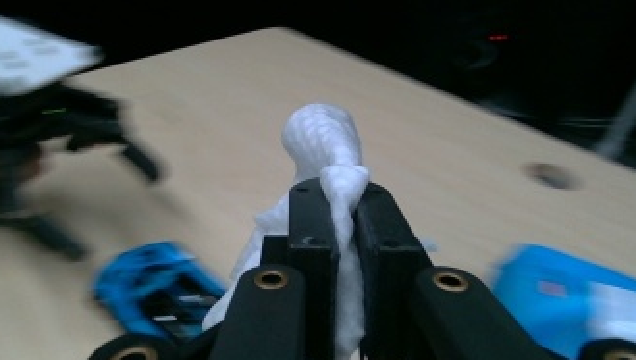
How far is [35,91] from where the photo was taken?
0.855 ft

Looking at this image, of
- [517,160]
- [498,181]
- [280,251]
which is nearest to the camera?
[280,251]

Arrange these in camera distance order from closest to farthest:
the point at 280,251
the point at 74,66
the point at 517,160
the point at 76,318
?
the point at 280,251 < the point at 74,66 < the point at 76,318 < the point at 517,160

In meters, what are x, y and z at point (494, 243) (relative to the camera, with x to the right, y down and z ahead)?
(0.154, 0.056, 0.376)

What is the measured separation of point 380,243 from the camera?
0.244ft

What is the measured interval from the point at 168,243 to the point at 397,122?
333mm

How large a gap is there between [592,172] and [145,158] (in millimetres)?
470

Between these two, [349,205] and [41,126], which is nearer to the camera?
[349,205]

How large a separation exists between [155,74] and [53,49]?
0.360m

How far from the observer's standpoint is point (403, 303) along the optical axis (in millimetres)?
73

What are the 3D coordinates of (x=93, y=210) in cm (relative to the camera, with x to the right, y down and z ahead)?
(-20.0, 2.8, 36.2)

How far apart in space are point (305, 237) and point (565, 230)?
0.402 metres

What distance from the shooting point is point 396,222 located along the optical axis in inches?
3.20

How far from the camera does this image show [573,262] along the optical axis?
0.872 feet

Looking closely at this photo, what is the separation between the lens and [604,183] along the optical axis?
0.466 m

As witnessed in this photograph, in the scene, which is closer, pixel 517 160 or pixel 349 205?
pixel 349 205

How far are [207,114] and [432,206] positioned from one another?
0.950 ft

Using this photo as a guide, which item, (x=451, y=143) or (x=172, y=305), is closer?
(x=172, y=305)

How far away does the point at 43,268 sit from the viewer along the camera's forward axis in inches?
12.10

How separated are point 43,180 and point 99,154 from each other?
0.059m

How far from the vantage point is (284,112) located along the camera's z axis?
53.3 centimetres

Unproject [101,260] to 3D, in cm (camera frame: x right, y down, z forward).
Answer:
(-17.1, 6.4, 32.0)

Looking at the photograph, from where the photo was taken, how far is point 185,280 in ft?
0.956
